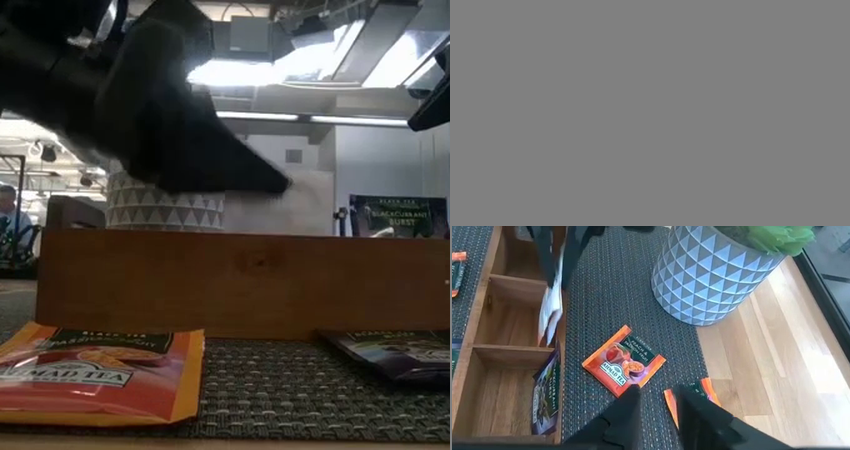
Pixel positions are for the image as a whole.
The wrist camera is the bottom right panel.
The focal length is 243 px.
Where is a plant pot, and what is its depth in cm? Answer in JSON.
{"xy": [715, 271], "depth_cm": 25.7}
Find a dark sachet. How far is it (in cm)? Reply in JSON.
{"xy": [546, 394], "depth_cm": 20.0}
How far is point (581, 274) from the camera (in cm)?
32.5
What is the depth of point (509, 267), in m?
0.28
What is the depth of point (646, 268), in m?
0.37
